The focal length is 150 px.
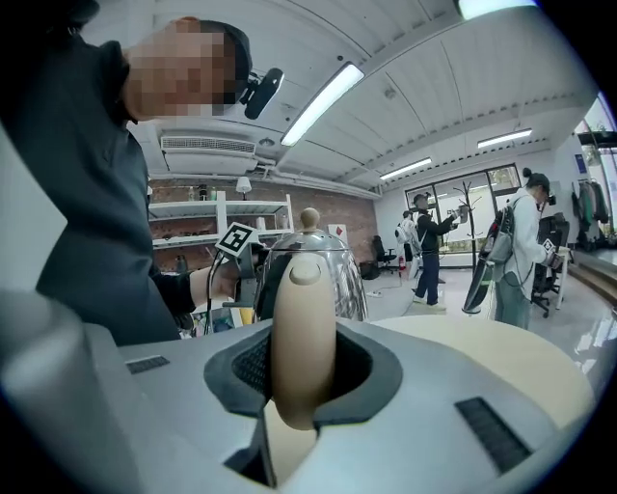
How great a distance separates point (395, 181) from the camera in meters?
4.197

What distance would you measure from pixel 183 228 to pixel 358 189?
4.127 metres

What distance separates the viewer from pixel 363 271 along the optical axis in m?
4.058

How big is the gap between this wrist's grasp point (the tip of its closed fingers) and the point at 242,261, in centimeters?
18.6

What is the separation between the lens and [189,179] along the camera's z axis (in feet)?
6.559

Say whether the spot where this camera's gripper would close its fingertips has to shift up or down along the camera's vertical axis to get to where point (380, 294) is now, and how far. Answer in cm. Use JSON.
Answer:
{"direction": "down", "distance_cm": 95.9}

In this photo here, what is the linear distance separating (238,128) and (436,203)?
5347 mm

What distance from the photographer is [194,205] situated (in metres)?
1.558

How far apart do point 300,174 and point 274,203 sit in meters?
1.080

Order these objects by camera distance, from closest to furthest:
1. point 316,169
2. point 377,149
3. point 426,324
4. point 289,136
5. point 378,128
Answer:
point 426,324
point 289,136
point 378,128
point 377,149
point 316,169

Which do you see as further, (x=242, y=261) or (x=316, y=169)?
(x=316, y=169)

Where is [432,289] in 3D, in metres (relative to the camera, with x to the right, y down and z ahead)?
(1.963, 0.666, 1.782)

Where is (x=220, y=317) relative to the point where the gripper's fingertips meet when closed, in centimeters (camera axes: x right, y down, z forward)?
(-122.4, 98.8, 173.6)

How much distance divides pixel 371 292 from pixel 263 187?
10.548ft

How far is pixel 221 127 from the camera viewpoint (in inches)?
60.80

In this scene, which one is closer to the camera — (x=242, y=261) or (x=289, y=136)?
(x=242, y=261)

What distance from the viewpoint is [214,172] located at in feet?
6.897

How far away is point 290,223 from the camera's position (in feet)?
7.508

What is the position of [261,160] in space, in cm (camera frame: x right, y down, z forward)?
(-74.3, -149.1, 227.2)

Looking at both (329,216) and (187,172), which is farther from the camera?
(329,216)

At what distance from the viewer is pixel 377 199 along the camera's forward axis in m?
4.940

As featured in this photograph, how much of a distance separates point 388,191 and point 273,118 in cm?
451.6

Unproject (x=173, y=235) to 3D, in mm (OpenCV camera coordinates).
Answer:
(-2059, -168, 1833)

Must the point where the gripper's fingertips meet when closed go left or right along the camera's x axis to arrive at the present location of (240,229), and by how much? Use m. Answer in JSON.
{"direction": "left", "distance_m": 0.125}

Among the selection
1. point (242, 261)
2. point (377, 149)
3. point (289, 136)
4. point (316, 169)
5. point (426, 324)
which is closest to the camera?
point (242, 261)

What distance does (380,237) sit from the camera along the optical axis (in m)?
4.736

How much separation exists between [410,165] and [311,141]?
2142 millimetres
